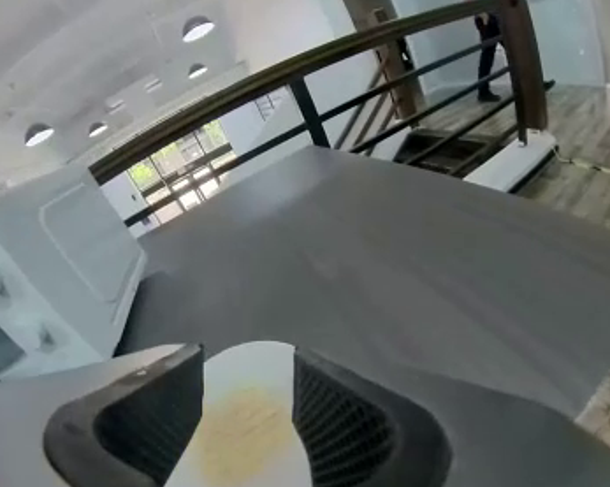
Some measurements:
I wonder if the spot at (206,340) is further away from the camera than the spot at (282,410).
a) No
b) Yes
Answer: b
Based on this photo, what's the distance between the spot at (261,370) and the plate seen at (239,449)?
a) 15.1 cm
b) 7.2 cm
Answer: b
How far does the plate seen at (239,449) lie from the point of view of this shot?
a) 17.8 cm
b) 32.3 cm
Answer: a
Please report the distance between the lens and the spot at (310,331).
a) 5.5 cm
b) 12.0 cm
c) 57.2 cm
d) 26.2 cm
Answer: d
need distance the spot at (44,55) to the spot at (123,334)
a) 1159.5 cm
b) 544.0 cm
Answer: b
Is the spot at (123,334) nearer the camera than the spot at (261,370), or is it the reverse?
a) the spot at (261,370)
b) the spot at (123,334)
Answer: a
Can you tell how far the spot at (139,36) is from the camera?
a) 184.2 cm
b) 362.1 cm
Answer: b
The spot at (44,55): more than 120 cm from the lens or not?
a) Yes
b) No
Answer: a
